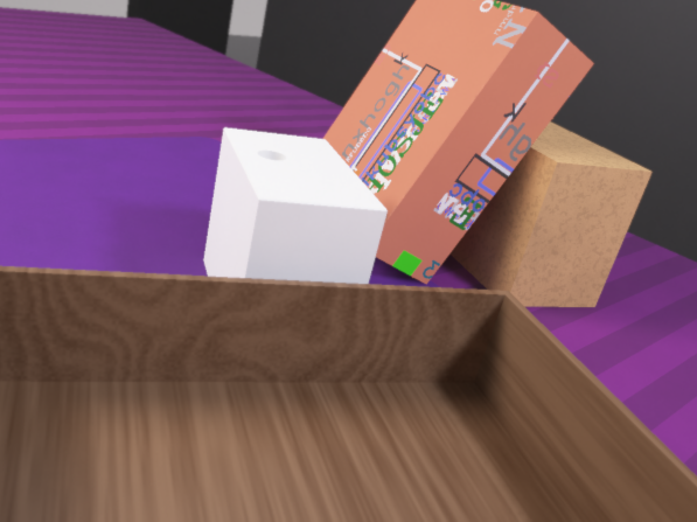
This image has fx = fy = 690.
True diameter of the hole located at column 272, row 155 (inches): 0.4
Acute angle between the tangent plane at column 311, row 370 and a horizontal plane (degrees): 90
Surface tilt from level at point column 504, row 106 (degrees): 90
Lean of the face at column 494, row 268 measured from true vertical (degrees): 0
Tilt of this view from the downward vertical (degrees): 66
